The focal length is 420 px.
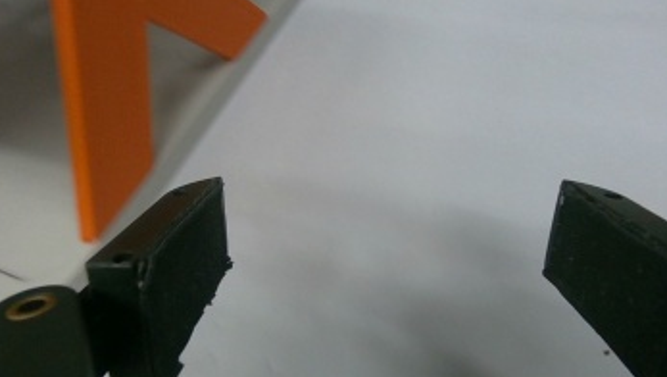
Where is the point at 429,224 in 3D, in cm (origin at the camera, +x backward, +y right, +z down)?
(-15.8, 3.7, 1.3)

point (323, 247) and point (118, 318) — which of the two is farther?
point (323, 247)

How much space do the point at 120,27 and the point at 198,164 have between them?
0.214 ft

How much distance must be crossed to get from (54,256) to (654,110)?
0.252 metres

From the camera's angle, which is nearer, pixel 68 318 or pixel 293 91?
pixel 68 318

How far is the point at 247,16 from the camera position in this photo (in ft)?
0.697

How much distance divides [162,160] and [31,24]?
0.583ft

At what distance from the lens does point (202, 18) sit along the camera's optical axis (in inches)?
7.29

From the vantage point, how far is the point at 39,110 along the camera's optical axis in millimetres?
219

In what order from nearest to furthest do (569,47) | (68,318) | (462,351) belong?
1. (68,318)
2. (462,351)
3. (569,47)

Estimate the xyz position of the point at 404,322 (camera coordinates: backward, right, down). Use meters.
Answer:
(-0.139, 0.024, 0.044)

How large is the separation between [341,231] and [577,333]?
0.086 meters

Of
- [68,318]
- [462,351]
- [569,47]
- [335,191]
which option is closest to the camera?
[68,318]

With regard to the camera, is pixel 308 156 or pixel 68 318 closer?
pixel 68 318

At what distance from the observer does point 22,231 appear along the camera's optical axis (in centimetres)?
17.5

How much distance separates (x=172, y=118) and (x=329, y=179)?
0.269ft

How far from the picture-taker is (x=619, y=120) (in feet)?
0.570

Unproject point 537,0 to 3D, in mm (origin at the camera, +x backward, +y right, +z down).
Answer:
(-227, 113, -104)

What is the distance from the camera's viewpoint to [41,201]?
0.182m

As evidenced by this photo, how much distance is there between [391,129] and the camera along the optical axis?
18.8cm

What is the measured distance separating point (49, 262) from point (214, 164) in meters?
0.073

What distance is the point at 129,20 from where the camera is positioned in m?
0.149

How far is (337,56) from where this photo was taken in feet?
0.727
